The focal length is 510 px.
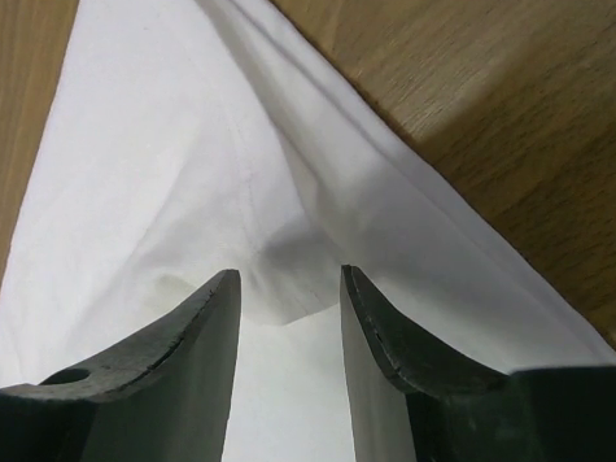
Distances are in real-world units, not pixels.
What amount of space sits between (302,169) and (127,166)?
0.09 metres

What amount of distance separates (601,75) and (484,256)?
50 mm

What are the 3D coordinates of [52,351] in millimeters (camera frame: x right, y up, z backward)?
(-175, -82, -351)

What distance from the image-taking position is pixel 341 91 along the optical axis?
0.14 m

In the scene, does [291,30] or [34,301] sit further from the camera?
[34,301]

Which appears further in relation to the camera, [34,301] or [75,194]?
[34,301]

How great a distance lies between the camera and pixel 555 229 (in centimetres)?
11.7

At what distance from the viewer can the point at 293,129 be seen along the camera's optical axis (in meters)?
0.15

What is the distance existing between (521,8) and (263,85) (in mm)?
75

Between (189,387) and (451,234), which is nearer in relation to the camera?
(189,387)

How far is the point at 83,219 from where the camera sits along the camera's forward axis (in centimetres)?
25.5

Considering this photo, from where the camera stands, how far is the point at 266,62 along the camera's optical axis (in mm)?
148

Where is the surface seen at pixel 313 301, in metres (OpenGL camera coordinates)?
(0.002, -0.024, -0.176)

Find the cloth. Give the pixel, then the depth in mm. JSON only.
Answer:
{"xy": [280, 249], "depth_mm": 175}

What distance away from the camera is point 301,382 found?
197mm

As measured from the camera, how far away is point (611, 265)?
113 mm

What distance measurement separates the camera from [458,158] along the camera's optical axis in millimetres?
125

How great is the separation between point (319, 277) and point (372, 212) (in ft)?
0.11
